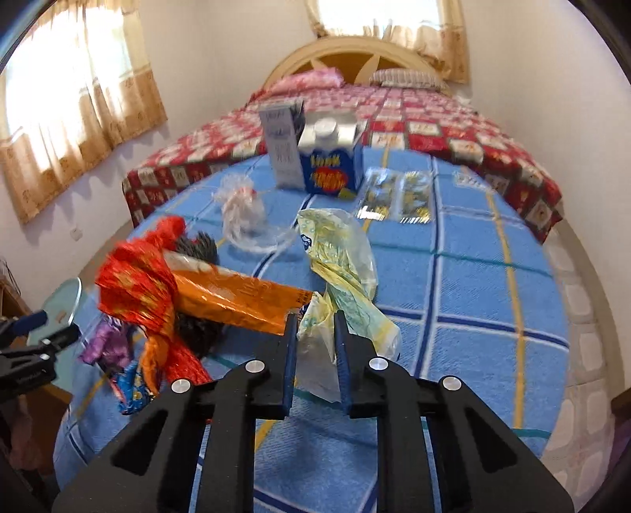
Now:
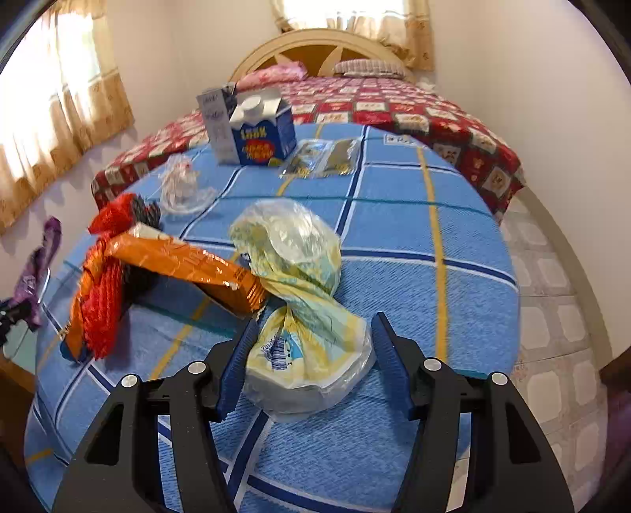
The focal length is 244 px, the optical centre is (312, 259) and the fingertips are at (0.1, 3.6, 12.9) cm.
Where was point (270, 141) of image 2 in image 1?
[343, 170]
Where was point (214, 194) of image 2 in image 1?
[291, 233]
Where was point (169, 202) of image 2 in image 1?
[233, 233]
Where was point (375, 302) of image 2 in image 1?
[470, 373]
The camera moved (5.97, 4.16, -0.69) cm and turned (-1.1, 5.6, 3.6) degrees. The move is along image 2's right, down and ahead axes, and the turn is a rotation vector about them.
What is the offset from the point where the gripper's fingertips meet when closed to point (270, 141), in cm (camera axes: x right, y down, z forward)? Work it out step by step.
Same point in image 1: (343, 170)
Lens distortion: too large to triangulate
Estimated depth ≈ 29.6 cm
Right of the camera ≈ -5.5 cm
Down from the camera ≈ -15.8 cm
From the fingertips = (right, down, depth) - fingertips = (-5.5, -15.8, 29.6) - (0.1, 3.6, 12.9) = (-5.6, -19.4, 16.7) cm
If I closed now, would that point be between the fingertips? no
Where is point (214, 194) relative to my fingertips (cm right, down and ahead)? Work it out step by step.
Same point in image 1: (291, 233)
Lens distortion: too large to triangulate
Estimated depth ≈ 23.1 cm
Right of the camera ≈ -10.1 cm
Down from the camera ≈ -6.7 cm
From the fingertips = (right, down, depth) - fingertips = (-10.1, -6.7, 23.1) - (0.1, 3.6, 12.9) = (-10.2, -10.3, 10.2) cm
If I closed now, would that point be between the fingertips? no
